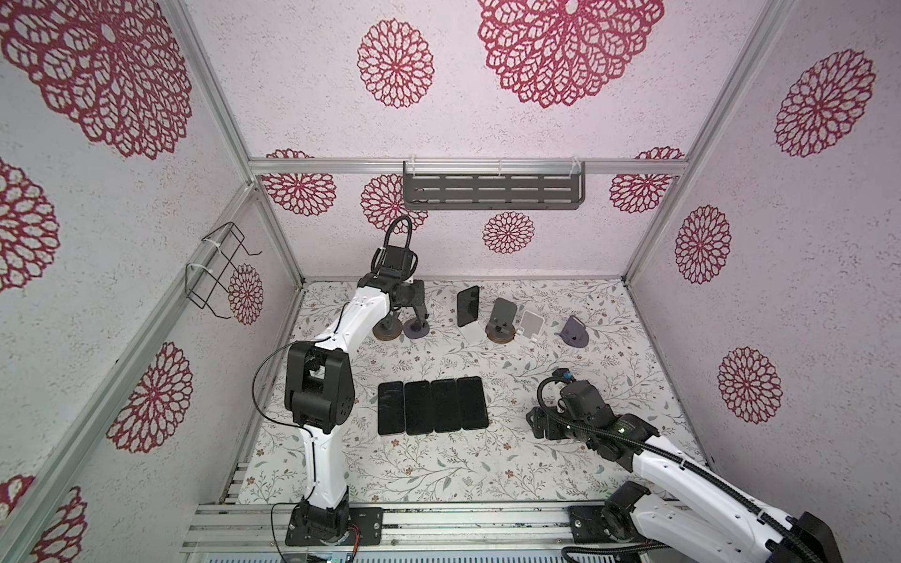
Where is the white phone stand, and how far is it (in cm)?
(475, 335), 108.5 cm
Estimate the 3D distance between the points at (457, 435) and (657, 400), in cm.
55.6
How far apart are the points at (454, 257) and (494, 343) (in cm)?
34.7
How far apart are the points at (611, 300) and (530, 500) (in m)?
0.71
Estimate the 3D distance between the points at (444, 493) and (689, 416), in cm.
71.1
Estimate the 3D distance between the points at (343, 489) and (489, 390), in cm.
45.3
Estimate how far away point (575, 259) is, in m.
1.25
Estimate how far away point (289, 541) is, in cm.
73.6
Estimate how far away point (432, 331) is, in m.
1.10
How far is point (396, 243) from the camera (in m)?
1.17
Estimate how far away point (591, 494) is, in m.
0.80
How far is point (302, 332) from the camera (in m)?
1.09
